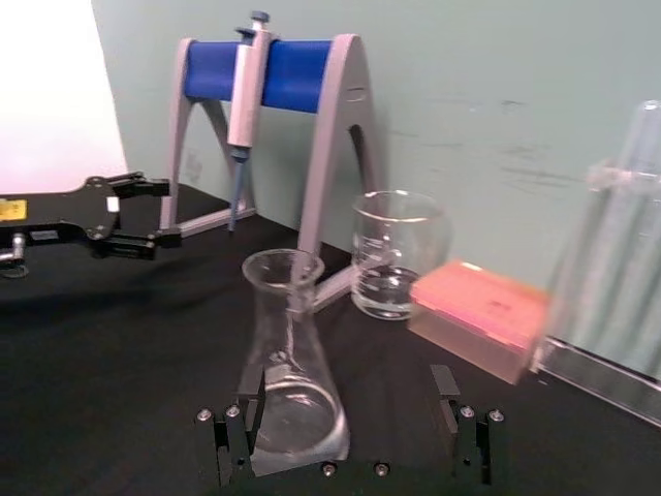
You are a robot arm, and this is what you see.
depth to pixel (587, 441):
30.0 cm
pixel (311, 457)–pixel (520, 28) distance:
37.6 cm
depth of pixel (311, 457):
24.6 cm
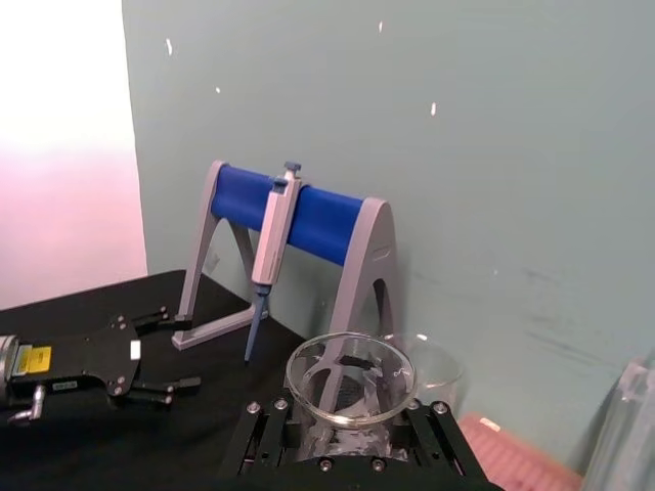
depth to pixel (281, 30):
55.4 cm
pixel (92, 403)–pixel (154, 34) distance:
71.1 cm
depth of pixel (363, 75):
47.1 cm
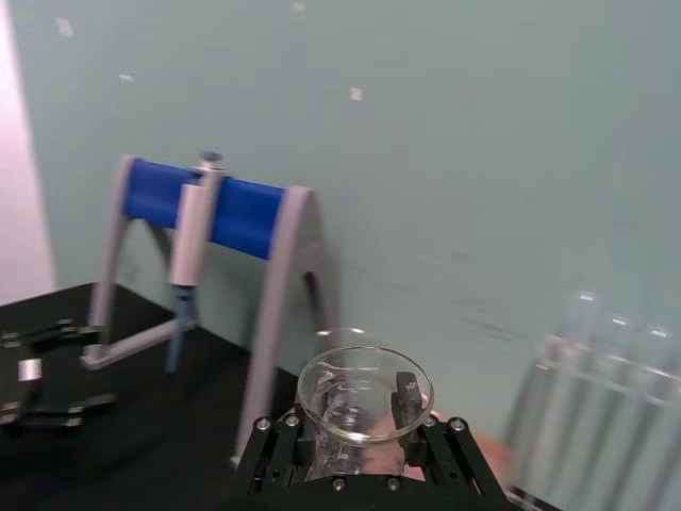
depth to pixel (156, 444):
43.3 cm
pixel (156, 444)–pixel (152, 493) distance:
6.1 cm
depth of pixel (451, 233):
39.6 cm
